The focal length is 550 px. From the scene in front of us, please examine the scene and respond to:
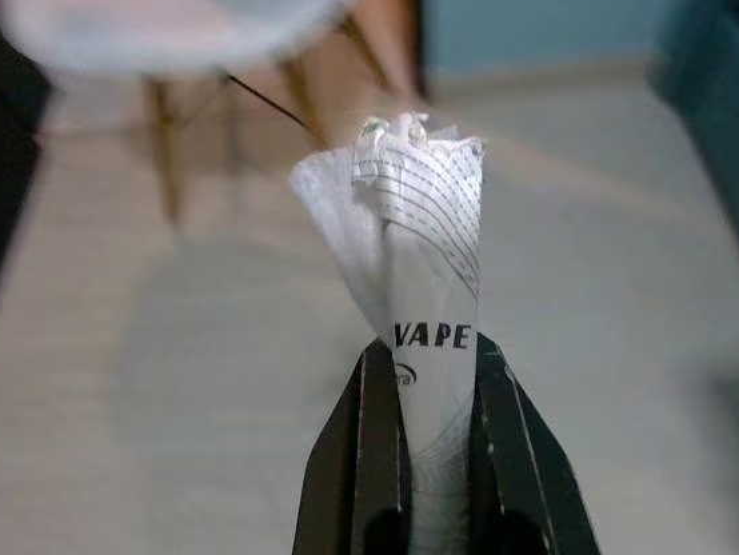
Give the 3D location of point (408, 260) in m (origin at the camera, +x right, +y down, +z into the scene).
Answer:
(0.005, -0.002, 0.075)

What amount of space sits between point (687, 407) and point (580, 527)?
88.3 cm

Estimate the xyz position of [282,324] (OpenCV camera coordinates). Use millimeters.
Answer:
(-149, 80, 931)

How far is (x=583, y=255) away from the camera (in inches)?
35.14

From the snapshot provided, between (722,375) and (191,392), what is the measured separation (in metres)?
0.831

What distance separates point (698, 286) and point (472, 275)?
91.7cm

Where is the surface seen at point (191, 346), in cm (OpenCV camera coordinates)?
(-30.3, 11.7, 93.7)

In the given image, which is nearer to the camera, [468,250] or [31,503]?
[468,250]

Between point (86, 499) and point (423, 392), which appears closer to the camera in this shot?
point (423, 392)

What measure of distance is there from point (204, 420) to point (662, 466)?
705 millimetres

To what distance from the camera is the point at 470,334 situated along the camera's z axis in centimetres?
7.4

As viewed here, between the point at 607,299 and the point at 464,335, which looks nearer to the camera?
the point at 464,335

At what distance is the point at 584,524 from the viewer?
61 mm

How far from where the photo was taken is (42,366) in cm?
94.8

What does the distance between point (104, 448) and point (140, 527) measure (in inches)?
5.45

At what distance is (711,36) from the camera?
36.94 inches

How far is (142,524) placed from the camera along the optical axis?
32.16 inches

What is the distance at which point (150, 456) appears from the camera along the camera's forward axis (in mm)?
857

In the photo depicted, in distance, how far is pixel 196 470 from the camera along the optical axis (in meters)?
0.840

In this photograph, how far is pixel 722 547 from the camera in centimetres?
77.2

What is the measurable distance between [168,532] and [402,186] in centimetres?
88.0
